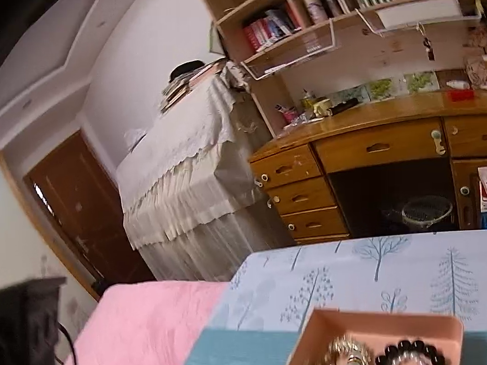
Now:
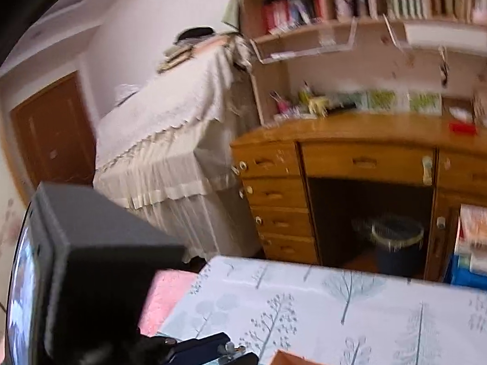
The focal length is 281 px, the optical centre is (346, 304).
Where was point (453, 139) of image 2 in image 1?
[455, 106]
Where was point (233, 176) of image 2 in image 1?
[258, 190]
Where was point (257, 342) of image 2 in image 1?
[297, 314]
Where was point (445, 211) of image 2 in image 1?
[466, 179]
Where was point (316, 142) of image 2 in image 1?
[328, 139]
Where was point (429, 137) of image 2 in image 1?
[432, 110]
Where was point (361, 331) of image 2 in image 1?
[396, 283]
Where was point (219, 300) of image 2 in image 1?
[259, 288]
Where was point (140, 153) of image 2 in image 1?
[163, 188]
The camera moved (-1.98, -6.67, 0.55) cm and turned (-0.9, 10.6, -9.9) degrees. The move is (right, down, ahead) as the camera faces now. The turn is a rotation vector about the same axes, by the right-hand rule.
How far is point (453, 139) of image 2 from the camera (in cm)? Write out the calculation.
Match in image 1: (455, 106)
Lens distortion: too large to triangulate
Depth ≈ 77.1 cm
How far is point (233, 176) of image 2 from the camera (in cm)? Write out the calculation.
Match in image 1: (258, 190)
Lens distortion: too large to triangulate
Depth ≈ 118.1 cm
